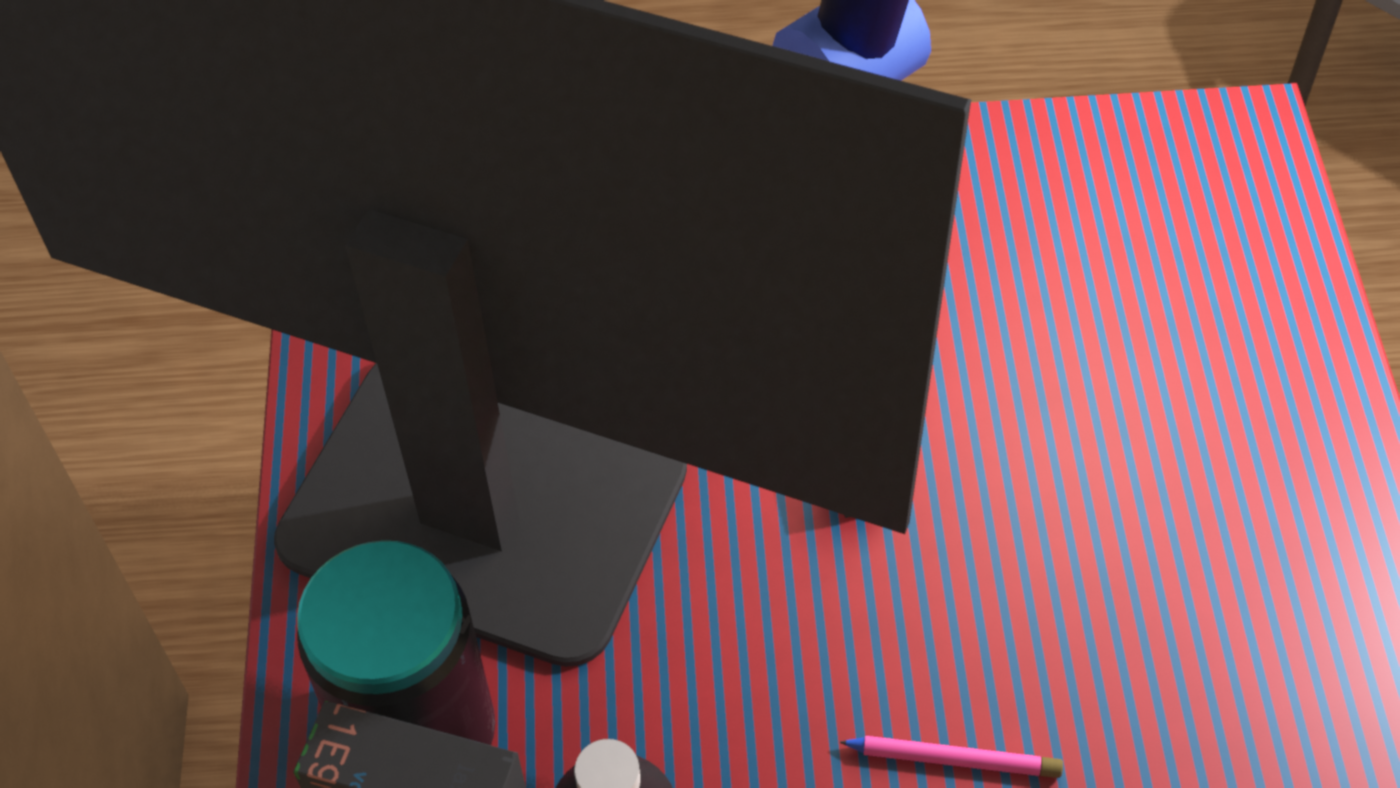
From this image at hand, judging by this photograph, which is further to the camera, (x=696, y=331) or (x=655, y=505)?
(x=655, y=505)

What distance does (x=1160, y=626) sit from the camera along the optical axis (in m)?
1.128

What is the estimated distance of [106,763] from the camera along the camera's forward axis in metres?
1.772

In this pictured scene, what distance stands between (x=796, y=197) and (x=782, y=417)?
17.3cm

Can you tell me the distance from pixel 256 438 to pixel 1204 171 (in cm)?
131.0

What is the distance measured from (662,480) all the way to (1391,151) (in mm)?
1656

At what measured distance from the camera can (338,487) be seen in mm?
1180

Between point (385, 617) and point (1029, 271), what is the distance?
1.731ft

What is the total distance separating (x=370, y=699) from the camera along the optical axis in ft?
3.166

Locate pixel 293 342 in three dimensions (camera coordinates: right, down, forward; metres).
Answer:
(-0.267, -0.034, 1.256)

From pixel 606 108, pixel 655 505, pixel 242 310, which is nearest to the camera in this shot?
pixel 606 108

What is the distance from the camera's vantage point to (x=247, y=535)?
7.216 ft

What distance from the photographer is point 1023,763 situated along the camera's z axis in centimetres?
107.0

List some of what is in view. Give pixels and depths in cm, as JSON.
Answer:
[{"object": "jar", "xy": [395, 640], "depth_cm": 96.4}]

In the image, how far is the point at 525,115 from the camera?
0.850 meters

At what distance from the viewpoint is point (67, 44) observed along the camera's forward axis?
0.942 meters

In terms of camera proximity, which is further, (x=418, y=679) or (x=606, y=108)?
(x=418, y=679)

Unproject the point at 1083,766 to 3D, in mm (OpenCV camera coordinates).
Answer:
(217, 211, 1079)
